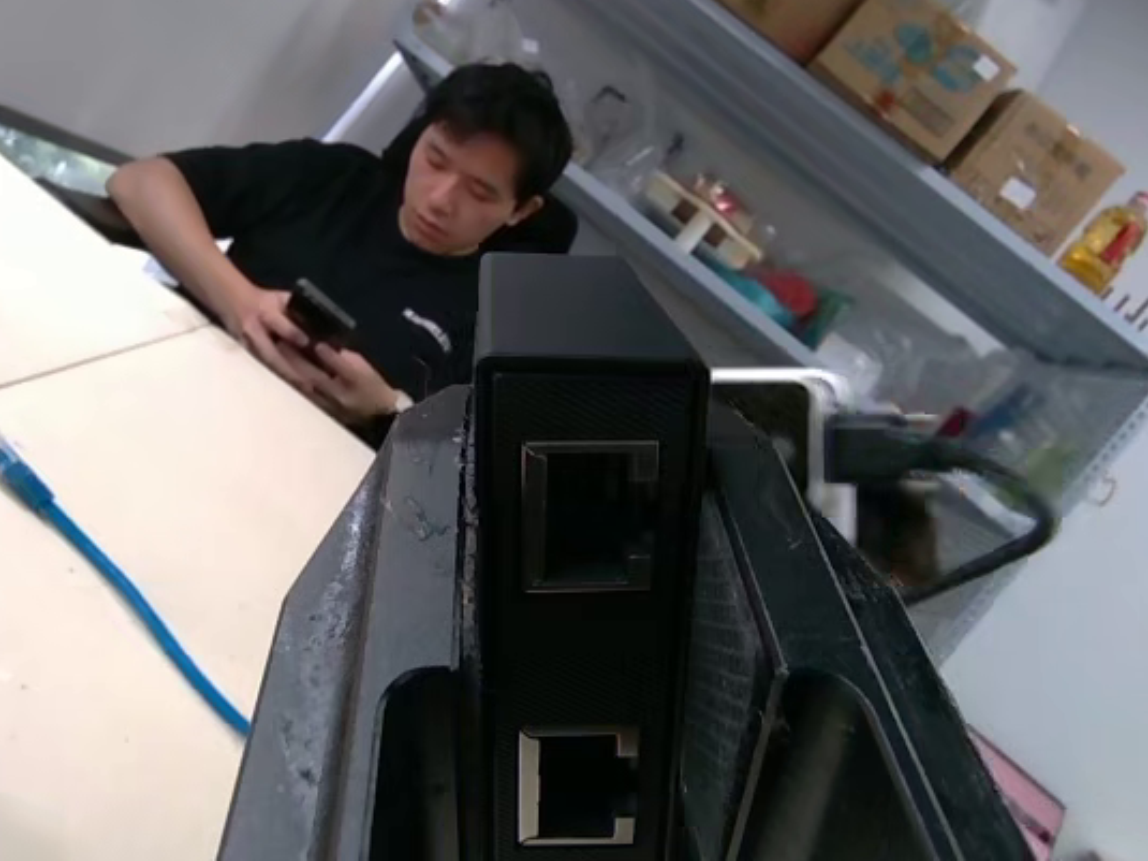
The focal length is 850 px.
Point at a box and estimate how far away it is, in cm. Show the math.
Pixel: (1033, 172)
Endpoints: (980, 127), (1089, 214)
Span in pixels = √((1089 − 980)² + (214 − 127)²) = 139 px
True span ≈ 24.4 cm
Depth = focal length × true span / span in pixels = 850 × 24.4 / 139 = 149.2 cm
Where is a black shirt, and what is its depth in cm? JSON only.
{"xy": [303, 207], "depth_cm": 109.3}
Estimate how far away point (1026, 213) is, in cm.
146.5
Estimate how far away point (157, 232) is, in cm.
94.6
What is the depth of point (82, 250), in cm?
62.1
